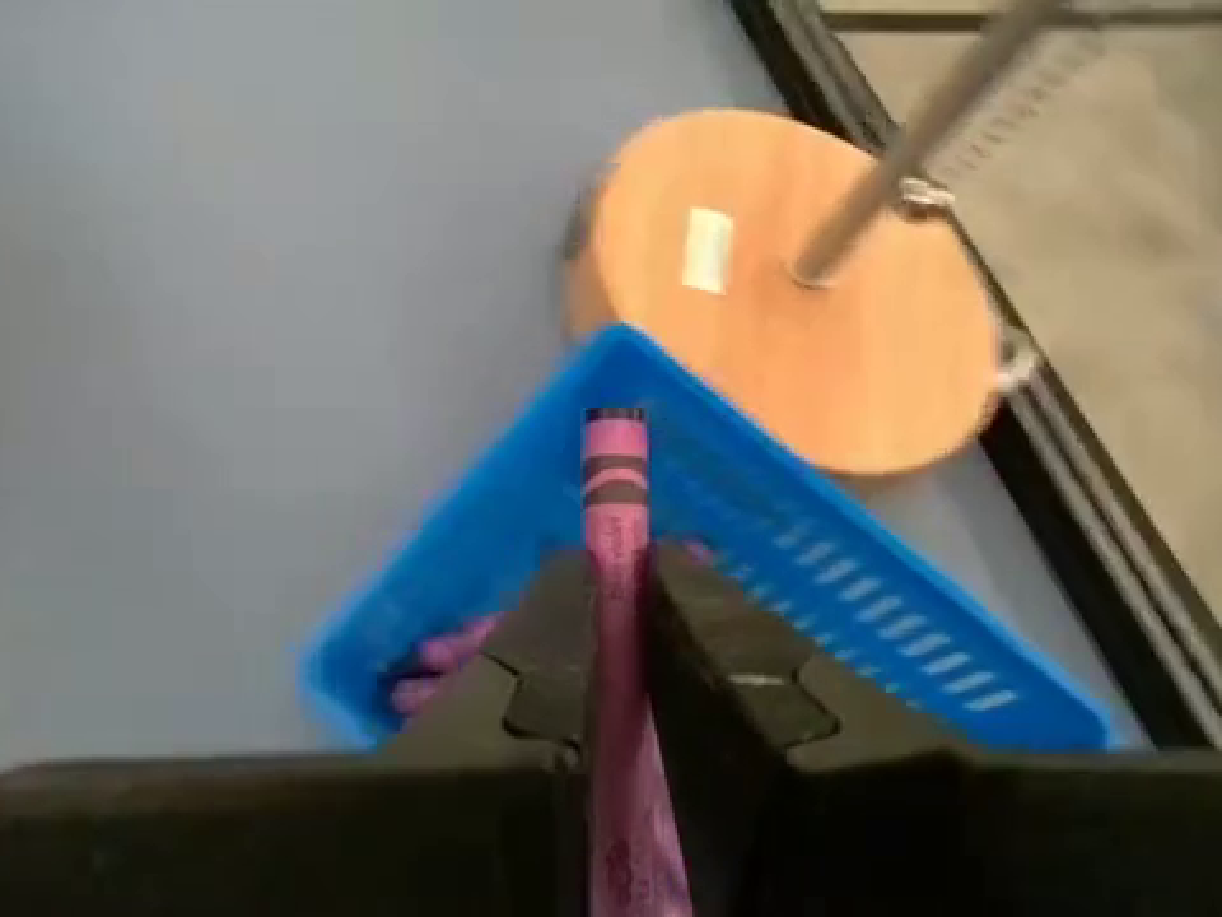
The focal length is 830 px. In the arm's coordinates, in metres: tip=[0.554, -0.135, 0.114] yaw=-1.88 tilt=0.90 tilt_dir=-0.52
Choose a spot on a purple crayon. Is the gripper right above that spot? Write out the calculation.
Purple crayon: pixel (614, 520)
Going straight down, the gripper lands at: (467, 746)
Offset right in the picture ~ -0.005 m (as if seen from straight overhead; perspective puts the point's pixel right of the landing spot)
Offset up in the picture ~ 0.005 m
Picture right, in the arm's axes = (cos(yaw), sin(yaw)) = (cos(-1.88), sin(-1.88)) = (-0.304, -0.953)
Picture up, in the arm's axes = (-sin(yaw), cos(yaw)) = (0.953, -0.304)
Move = offset right * picture right + offset up * picture up = -0.005 * (-0.304, -0.953) + 0.005 * (0.953, -0.304) = (0.006, 0.003) m
New position = tip + move = (0.554, -0.135) + (0.006, 0.003) = (0.560, -0.132) m
Length of the move = sqrt(0.006**2 + 0.003**2) = 0.007 m
Lined up (within 0.02 m)? 0.007 < 0.02, so yes
